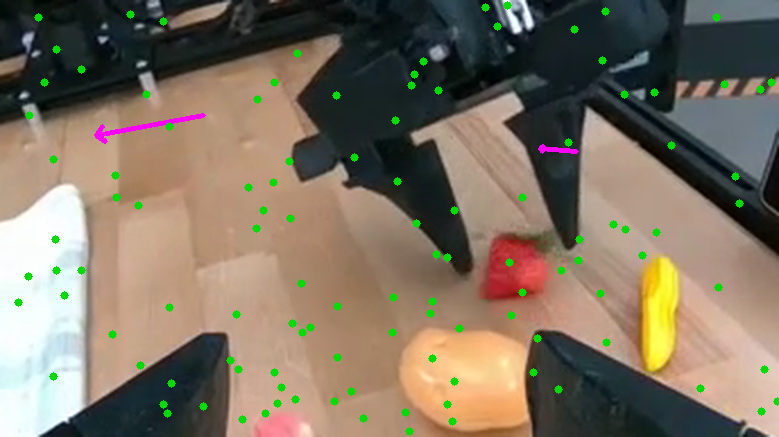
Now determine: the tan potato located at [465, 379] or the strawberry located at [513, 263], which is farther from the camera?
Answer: strawberry
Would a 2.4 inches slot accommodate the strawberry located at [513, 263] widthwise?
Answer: yes
